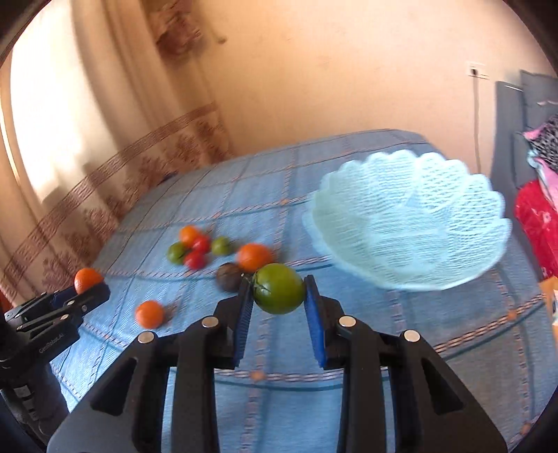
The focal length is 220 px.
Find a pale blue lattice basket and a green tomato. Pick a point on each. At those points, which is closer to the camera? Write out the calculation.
Pale blue lattice basket: at (401, 221), depth ≈ 23.0 cm
Green tomato: at (279, 291), depth ≈ 10.6 cm
Compare the depths: 10.6 < 23.0
Closer to the camera: green tomato
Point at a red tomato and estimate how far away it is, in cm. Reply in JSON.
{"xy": [202, 243], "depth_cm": 30.2}
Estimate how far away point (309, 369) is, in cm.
15.3
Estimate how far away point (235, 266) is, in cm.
24.4
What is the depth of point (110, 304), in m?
0.273
